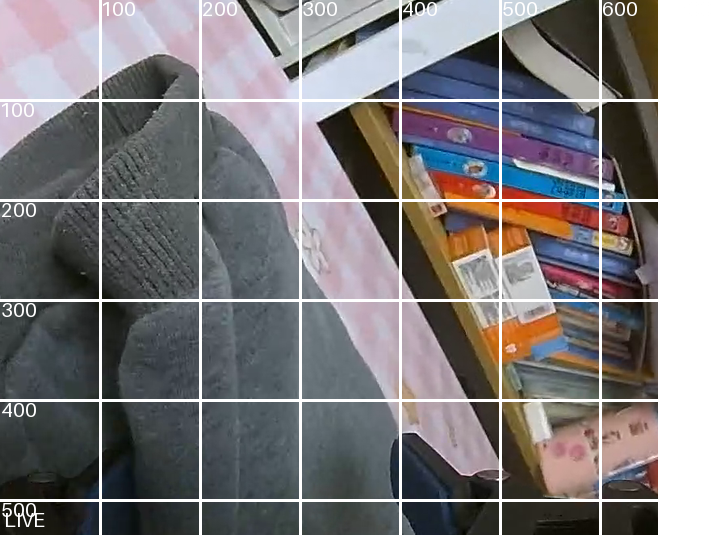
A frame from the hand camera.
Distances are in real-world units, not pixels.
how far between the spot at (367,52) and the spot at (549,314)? Approximately 33.4 cm
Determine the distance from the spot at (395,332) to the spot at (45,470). Approximately 37.8 cm
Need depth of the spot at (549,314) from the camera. Approximately 60.9 cm
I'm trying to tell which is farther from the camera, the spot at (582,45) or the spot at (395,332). The spot at (582,45)
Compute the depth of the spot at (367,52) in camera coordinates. Approximately 45.6 cm
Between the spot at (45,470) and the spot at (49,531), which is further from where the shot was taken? The spot at (45,470)
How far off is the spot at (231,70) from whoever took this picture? Approximately 37.1 cm
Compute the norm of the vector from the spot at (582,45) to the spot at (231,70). Approximately 43.6 cm
